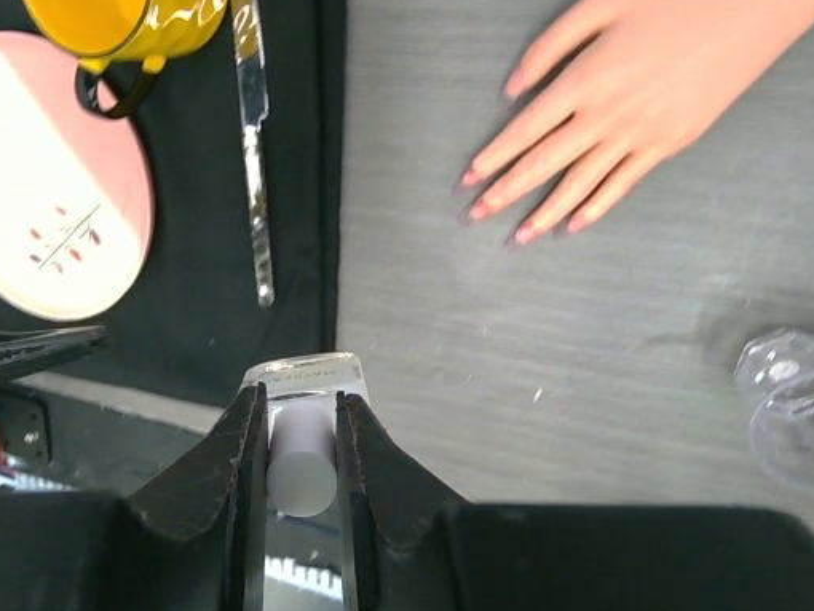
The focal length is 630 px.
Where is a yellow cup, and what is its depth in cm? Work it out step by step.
Pixel: (112, 0)
Opposite edges: (40, 29), (216, 29)
Size in the image = 216 − 40 = 176 px
Real size ≈ 9.7 cm
Distance = focal length × real size / size in the image = 630 × 9.7 / 176 = 34.7 cm
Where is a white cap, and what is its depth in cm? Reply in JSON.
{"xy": [304, 471], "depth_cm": 13.2}
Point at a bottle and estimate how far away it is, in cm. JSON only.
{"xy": [304, 386], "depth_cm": 16.4}
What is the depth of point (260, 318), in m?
0.442
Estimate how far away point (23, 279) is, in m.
0.505
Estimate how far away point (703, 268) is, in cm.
33.8
